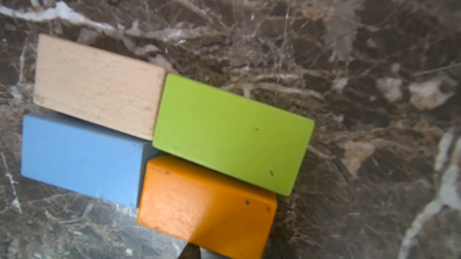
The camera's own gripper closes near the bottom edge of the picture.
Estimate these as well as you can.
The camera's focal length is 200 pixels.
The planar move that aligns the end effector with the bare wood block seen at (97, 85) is 0.06 metres left and 0.07 metres up.
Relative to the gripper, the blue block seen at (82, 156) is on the left.
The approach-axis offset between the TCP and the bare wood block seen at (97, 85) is 0.02 metres.
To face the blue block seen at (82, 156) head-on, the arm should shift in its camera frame up.
